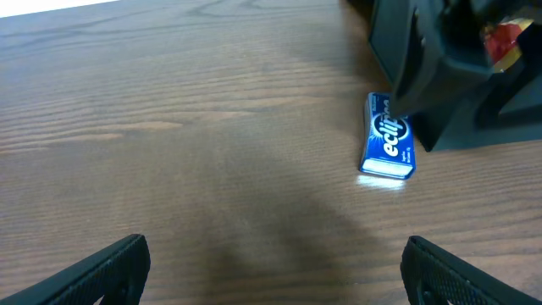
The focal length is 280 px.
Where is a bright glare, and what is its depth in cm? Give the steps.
Position in the image: (388, 183)
Edge pixels: (357, 179), (403, 185)
Apparent size = sqrt((403 - 357)**2 + (185 - 179)**2) = 46 px
Real size ~ 3.7 cm
Distance = focal length * real size / apparent size = 280 * 3.7 / 46 = 22.5 cm
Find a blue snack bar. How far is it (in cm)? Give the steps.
Position in the image: (388, 158)
Edge pixels: (366, 133), (412, 138)
Apparent size = sqrt((412 - 366)**2 + (138 - 133)**2) = 46 px
Real size ~ 3.8 cm
Distance = focal length * real size / apparent size = 280 * 3.8 / 46 = 23.1 cm
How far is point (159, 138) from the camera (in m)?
0.274
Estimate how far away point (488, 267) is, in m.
0.184
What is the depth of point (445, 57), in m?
0.117
